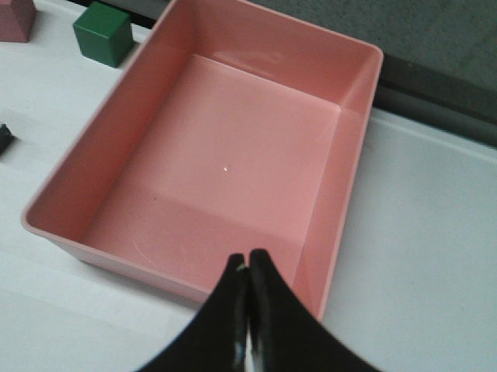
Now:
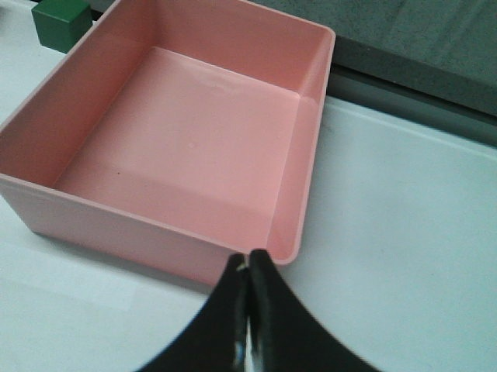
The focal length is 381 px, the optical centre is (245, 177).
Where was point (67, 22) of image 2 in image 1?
[108, 37]
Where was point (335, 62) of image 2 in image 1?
[381, 78]
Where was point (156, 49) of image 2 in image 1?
[196, 56]
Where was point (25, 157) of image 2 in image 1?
[69, 198]
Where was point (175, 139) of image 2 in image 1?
[210, 160]
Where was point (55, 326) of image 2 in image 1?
[98, 352]
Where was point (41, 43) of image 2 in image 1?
[83, 55]
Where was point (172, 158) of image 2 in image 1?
[207, 182]
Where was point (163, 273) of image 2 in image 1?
[195, 304]
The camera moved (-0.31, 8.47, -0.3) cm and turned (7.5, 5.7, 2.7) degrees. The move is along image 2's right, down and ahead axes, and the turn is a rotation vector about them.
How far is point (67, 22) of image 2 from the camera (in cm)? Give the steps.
In image 1: (108, 37)
Lens distortion: small
With the camera's turn undone = (108, 37) rotated by (-7.5, -5.7, -2.7) degrees = (64, 94)
Parallax in y = 94 - 22 = 72 px
Pixels from centre = 94 - 177 = -83 px
Depth = (focal length * move down - pixels from centre * move ahead) / parallax = (381 * 8.47 - (-83) * (-0.3)) / 72 = (3227.07 - 24.9) / 72 = 3202.17 / 72 = 44.5 cm
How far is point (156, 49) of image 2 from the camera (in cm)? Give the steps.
In image 1: (196, 56)
Lens distortion: small
With the camera's turn undone = (196, 56) rotated by (-7.5, -5.7, -2.7) degrees = (155, 111)
Parallax in y = 111 - 49 = 62 px
Pixels from centre = 111 - 177 = -66 px
Depth = (focal length * move down - pixels from centre * move ahead) / parallax = (381 * 8.47 - (-66) * (-0.3)) / 62 = (3227.07 - 19.8) / 62 = 3207.27 / 62 = 51.7 cm
